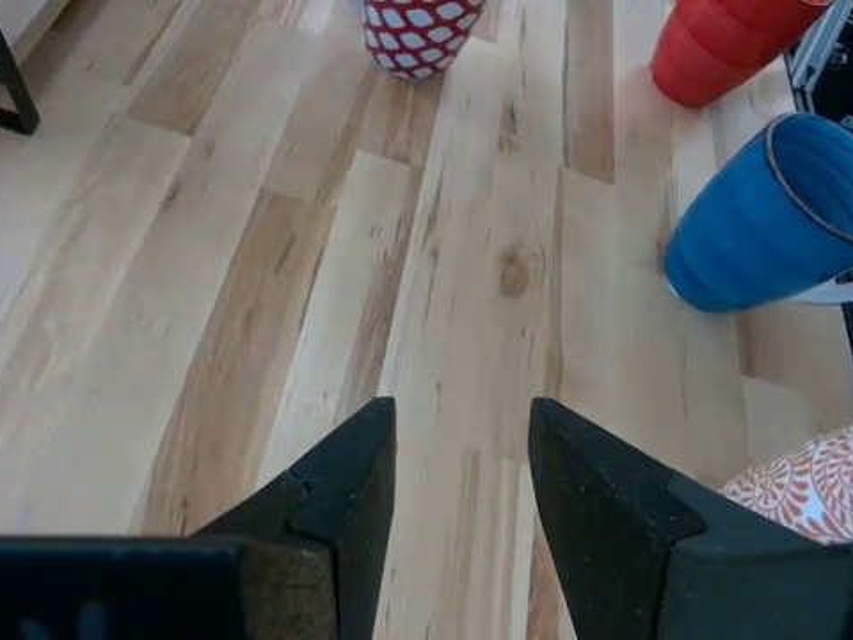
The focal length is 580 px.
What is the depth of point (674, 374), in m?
0.342
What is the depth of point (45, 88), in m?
0.309
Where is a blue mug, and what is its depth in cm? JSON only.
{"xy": [795, 216], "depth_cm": 28.1}
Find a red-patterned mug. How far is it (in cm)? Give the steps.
Location: (416, 29)
Endpoints: (365, 40), (466, 40)
Size in the image = 466 - 365 = 101 px
Actual size: about 6.7 cm
Depth = focal length * actual size / size in the image = 580 * 6.7 / 101 = 38.5 cm
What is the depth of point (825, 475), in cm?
23.1
